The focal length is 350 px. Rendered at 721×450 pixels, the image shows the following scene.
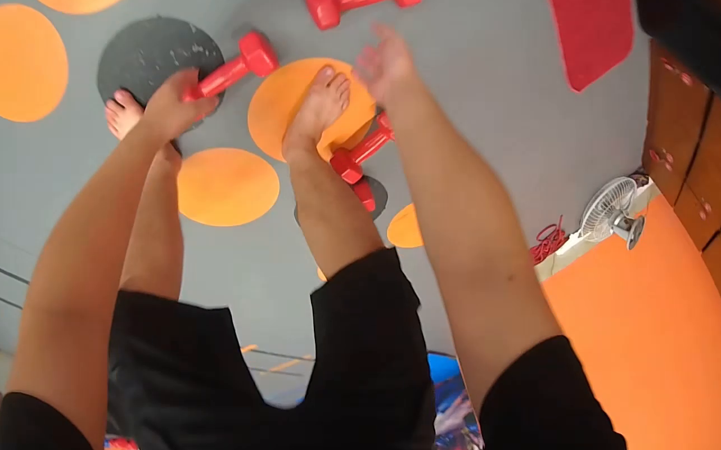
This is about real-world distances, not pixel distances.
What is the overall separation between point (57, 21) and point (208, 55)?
35.0 centimetres

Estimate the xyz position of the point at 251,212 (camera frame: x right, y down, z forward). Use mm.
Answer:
(-304, -34, 931)

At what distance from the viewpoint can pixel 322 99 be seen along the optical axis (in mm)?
700

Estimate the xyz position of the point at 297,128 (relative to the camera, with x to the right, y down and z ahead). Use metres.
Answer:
(-0.133, -0.207, 0.715)

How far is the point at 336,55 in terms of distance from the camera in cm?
64.2

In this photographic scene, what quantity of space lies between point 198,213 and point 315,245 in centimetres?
48.6

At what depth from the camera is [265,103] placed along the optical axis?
0.693 metres

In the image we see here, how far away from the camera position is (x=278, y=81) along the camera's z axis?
2.166ft

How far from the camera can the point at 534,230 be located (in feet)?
5.116

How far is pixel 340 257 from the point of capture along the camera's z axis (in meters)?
0.547

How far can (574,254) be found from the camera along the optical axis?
6.035 ft

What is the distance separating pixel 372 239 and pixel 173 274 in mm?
337

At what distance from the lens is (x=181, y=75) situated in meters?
0.405

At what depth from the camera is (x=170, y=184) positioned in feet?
1.947

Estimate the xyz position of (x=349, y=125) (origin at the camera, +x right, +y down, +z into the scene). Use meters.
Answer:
(-0.026, -0.253, 0.855)
